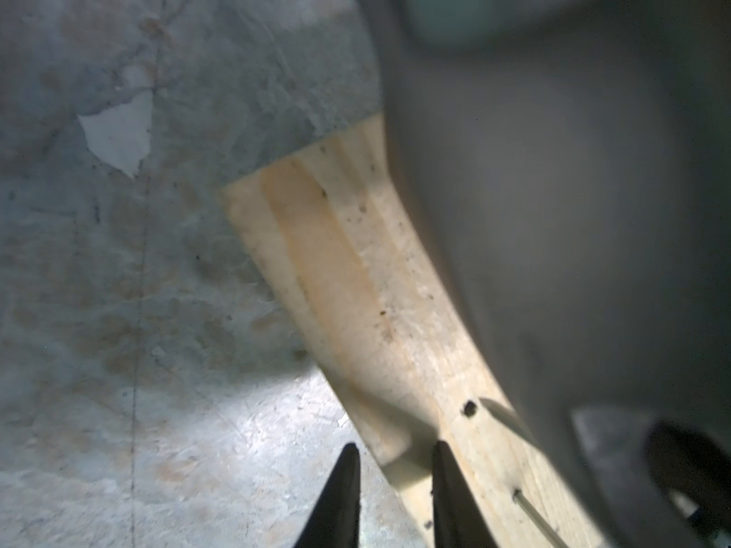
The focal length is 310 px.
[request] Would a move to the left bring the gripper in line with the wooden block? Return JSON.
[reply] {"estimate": true}
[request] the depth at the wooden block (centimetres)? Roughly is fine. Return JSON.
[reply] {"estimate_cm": 8}
